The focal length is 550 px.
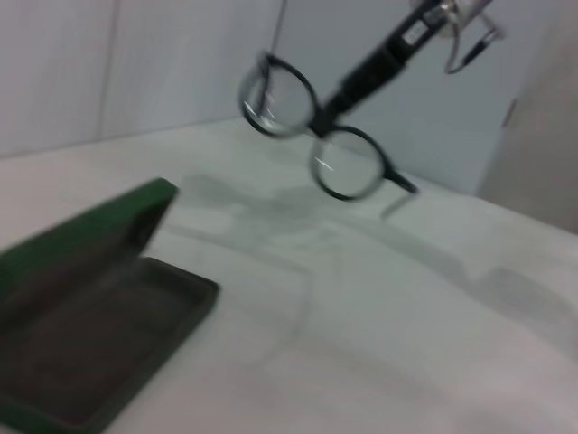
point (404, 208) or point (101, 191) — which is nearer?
point (101, 191)

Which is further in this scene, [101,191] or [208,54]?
[208,54]

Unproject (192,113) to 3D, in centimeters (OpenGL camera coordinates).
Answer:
(-12.9, 15.1, -78.8)

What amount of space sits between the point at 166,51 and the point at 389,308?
0.423 metres

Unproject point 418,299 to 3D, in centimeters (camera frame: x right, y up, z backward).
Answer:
(11.9, -7.1, -48.7)

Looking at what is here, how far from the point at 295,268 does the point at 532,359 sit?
8.00 inches

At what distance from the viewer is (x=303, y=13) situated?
2.956 ft

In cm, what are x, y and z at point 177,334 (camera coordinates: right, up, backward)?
(-6.5, -7.1, -33.8)

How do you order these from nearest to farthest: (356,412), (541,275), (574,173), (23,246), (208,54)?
1. (23,246)
2. (356,412)
3. (541,275)
4. (208,54)
5. (574,173)

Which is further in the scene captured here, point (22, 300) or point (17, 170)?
point (17, 170)

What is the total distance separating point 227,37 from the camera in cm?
79.1

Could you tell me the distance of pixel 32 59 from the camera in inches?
19.87

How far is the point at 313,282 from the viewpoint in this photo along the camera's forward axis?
46.6 cm

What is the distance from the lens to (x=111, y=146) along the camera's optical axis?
639 mm

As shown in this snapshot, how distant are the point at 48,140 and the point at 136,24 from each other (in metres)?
0.162

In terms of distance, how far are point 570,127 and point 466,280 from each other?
1.339m

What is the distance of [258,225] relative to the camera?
54.3cm

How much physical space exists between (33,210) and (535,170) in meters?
1.607

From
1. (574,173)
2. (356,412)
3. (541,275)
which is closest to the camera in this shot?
(356,412)

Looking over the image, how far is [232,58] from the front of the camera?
826mm

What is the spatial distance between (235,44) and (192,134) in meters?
0.159

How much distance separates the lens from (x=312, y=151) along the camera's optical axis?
85.0 cm

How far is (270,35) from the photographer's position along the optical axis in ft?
2.983
